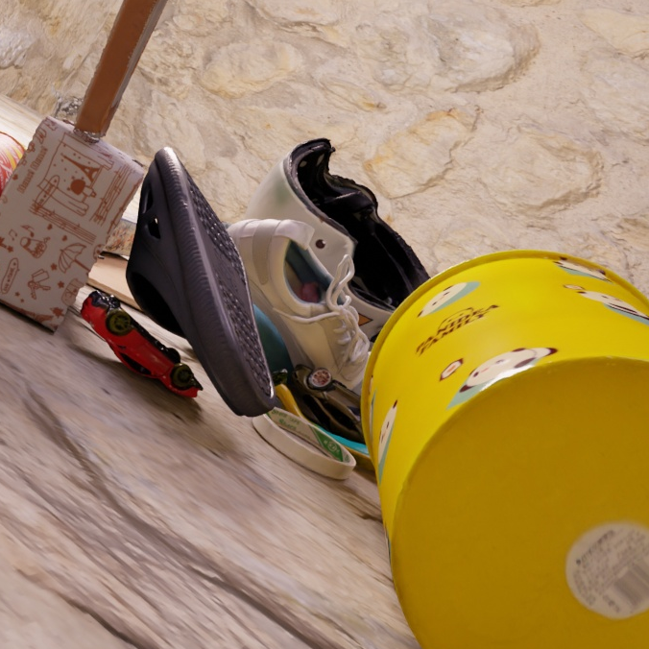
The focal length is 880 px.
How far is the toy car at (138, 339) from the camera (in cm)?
62.7
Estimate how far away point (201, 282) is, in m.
0.597
